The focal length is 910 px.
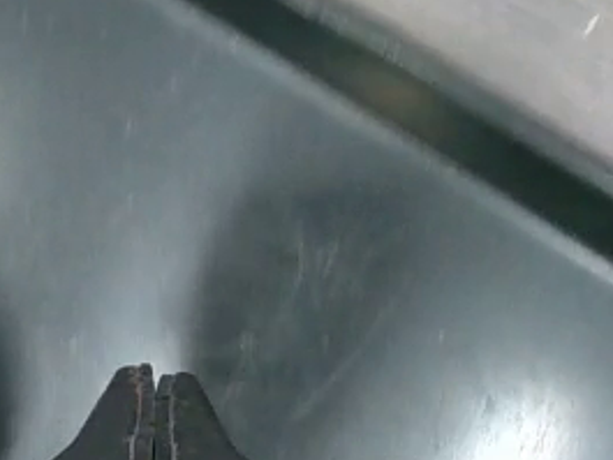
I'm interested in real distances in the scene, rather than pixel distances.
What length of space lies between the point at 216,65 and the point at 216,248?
4.6 cm

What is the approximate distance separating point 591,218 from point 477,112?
0.040 meters

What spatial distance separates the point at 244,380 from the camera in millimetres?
231

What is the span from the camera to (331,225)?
23.3 centimetres

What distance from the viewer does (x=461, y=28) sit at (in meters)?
0.235

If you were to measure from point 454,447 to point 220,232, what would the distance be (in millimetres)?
80

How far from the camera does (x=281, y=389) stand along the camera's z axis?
0.760ft

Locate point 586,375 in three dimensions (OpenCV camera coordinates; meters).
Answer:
(0.068, 0.036, 0.234)

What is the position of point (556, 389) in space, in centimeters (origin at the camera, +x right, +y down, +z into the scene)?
(6.1, 4.0, 23.4)

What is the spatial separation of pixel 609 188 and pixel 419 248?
4.6 cm

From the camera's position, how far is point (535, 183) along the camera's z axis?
227mm

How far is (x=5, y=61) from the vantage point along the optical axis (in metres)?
0.231

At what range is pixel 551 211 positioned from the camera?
23.1 cm

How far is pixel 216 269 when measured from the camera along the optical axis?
0.760 feet

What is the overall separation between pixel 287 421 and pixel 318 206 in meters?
0.055

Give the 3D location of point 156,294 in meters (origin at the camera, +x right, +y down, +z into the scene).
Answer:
(-0.039, 0.017, 0.231)

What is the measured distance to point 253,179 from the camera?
0.762 ft
